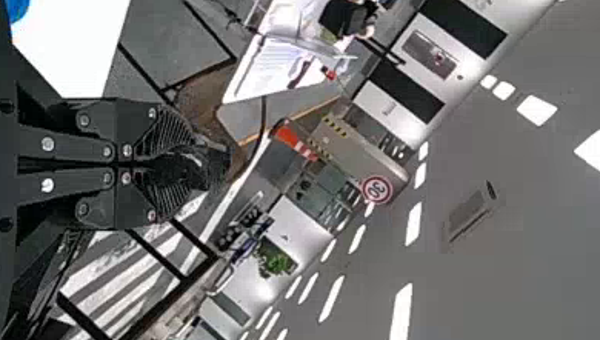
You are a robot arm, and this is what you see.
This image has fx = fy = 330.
Question: The spot at pixel (386, 251) is how far from the camera?
Answer: 5.65 m from the camera.

Question: Work out how far the spot at pixel (543, 8) is from the camera's viewpoint.
Answer: Approximately 7.64 m.

Question: Estimate the camera's range to the spot at pixel (362, 163).
Answer: The depth is 7.69 m.

Question: Of the spot at pixel (491, 53) and the spot at pixel (554, 257), which one is farther from the camera?
Answer: The farther one is the spot at pixel (491, 53).

Question: The spot at pixel (394, 99) — depth?
Answer: Its depth is about 9.04 m.

